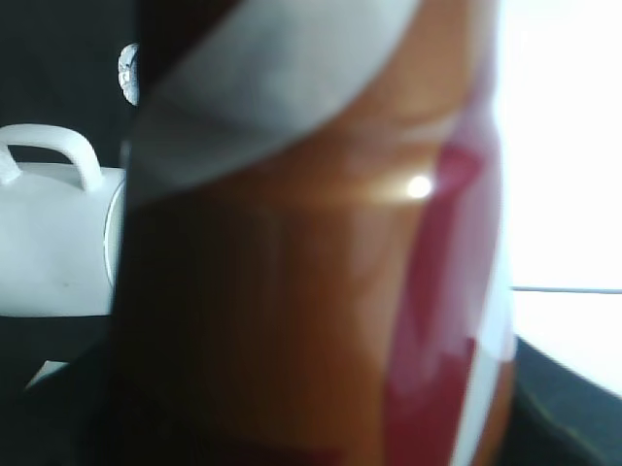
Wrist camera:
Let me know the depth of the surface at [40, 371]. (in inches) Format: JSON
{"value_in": 11.2}
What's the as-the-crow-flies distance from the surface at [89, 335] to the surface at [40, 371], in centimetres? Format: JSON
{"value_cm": 4.5}
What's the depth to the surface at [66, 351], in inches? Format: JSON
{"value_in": 12.1}
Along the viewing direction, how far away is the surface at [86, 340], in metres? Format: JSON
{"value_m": 0.324}
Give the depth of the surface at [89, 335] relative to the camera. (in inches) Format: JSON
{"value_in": 12.9}
